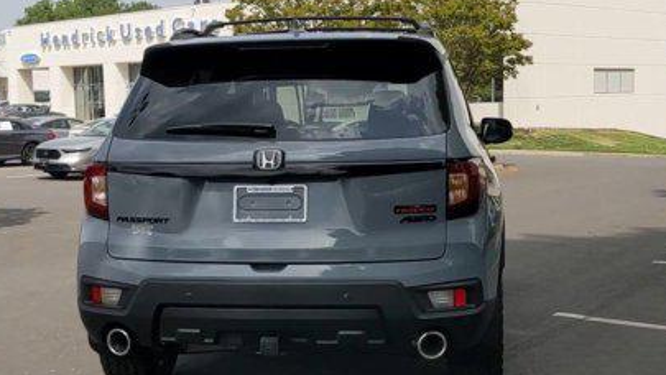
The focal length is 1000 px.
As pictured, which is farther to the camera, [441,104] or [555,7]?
[555,7]

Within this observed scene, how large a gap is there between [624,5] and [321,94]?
161 feet

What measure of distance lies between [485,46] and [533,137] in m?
7.16

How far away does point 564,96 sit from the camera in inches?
1870

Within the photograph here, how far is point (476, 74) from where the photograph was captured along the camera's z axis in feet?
123

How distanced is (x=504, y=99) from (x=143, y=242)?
42.1 metres

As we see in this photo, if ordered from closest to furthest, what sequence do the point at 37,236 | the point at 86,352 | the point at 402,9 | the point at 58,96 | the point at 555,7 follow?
the point at 86,352, the point at 37,236, the point at 402,9, the point at 555,7, the point at 58,96

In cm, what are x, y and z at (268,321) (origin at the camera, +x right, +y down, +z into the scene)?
(-29, 61, 452)

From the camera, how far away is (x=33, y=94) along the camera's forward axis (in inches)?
2666

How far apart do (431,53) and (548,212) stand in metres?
10.8

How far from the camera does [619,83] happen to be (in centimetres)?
5081

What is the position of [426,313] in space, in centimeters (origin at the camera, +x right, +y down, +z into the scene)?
(42, 57, 453)

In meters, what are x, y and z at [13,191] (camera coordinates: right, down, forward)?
(-6.46, 0.08, 20.23)

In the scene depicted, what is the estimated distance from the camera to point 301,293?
14.7 feet

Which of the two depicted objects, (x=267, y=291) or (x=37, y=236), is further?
(x=37, y=236)

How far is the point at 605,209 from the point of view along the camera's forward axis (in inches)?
621

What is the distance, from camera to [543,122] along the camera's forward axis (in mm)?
46412

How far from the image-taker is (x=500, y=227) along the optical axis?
571cm

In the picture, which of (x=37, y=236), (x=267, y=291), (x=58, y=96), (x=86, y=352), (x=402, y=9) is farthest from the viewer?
(x=58, y=96)

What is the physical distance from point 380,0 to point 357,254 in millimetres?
30485

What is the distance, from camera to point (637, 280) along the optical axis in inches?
367

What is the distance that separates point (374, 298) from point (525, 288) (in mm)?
4669

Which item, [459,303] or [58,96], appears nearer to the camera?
[459,303]
